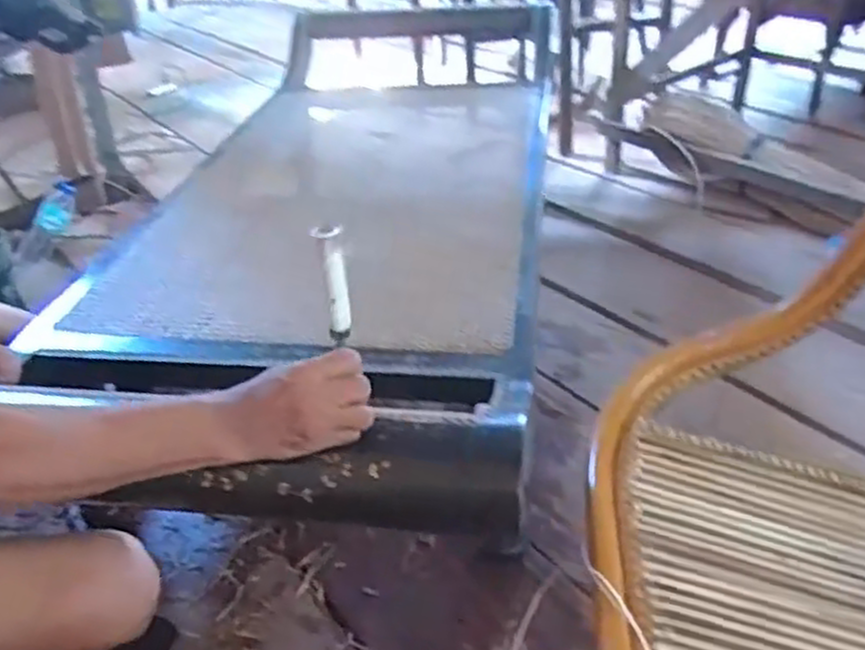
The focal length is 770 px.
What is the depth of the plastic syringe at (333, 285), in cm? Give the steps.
Edges: (326, 225), (338, 346)
Actual size ≈ 10.7 cm
Size in pixels = √((338 − 326)² + (346 − 225)²) = 122 px
Depth = focal length × actual size ÷ size in pixels = 770 × 10.7 ÷ 122 = 67.5 cm
